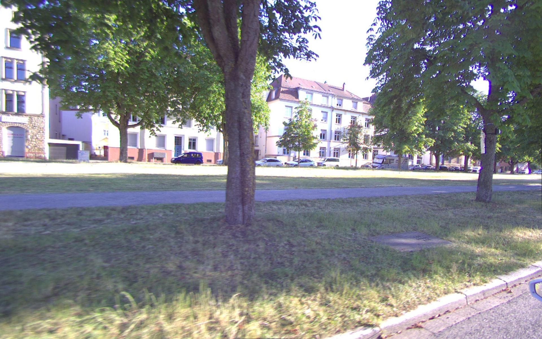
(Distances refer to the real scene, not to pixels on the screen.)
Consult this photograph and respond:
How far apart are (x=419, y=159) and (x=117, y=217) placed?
81417mm

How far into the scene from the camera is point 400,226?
5982mm

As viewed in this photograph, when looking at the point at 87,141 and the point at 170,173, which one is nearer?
the point at 170,173

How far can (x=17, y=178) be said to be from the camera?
10099 millimetres

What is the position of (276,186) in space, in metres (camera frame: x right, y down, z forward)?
(0.13, 0.55, 10.71)

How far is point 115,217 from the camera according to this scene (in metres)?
5.14

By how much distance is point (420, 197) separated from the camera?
9.85 m

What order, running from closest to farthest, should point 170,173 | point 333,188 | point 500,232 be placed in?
point 500,232, point 333,188, point 170,173

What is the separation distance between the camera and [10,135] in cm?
3197

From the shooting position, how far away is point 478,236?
5689mm

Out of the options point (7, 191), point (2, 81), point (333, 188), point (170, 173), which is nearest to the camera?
point (7, 191)

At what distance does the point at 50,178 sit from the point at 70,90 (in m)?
13.4

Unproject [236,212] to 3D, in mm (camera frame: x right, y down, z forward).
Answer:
(-671, 722, 5107)

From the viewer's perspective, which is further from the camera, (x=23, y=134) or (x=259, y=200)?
(x=23, y=134)

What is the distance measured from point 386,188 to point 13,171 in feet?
55.5

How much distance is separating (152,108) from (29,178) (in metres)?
15.3

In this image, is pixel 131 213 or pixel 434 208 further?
pixel 434 208

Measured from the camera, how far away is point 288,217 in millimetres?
5799

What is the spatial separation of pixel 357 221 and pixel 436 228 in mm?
1747

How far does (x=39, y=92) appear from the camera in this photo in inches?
1293

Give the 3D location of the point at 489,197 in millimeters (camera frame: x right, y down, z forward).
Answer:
(8022, 914, 10288)

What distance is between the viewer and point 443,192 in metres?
11.4

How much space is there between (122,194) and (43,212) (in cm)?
197
